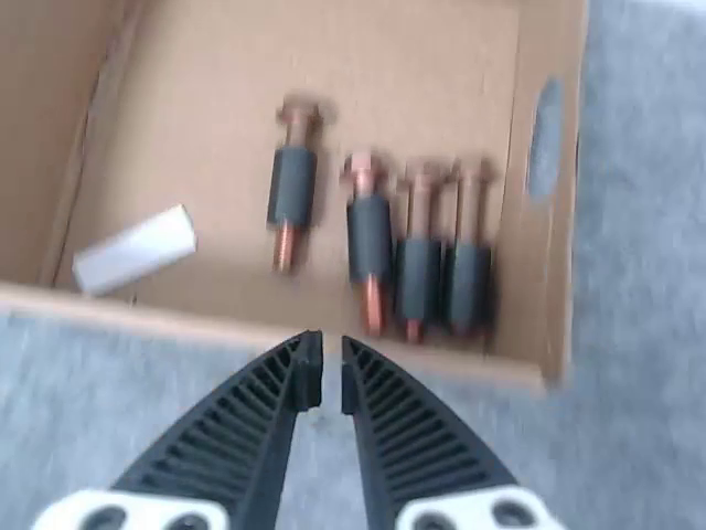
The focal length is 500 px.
Can you tell how far the spot at (530,467) is from the camera? Roughly is fine.
Around 20 cm.
Check whether the distance from the camera to the spot at (467,485) exceeds 3.9 cm.
Yes.
whats closer to the camera the spot at (430,474) or the spot at (681,306)
The spot at (430,474).
Let me check the distance from the spot at (109,57) to the spot at (681,306). Roughly is fine.
Around 27 cm.
Find the real distance, not the image one, between the spot at (467,485) and the spot at (530,467). Roughly is fine.
Around 13 cm.
From the camera, how far is the spot at (109,57)? Roughly is fine.
Around 22 cm.
